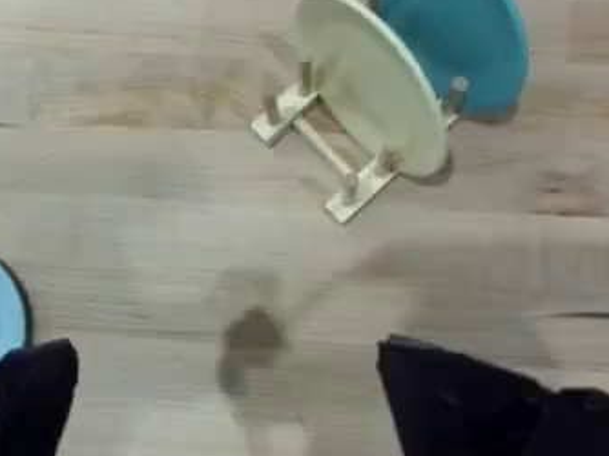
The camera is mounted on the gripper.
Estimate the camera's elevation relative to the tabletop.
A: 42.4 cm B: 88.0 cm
A
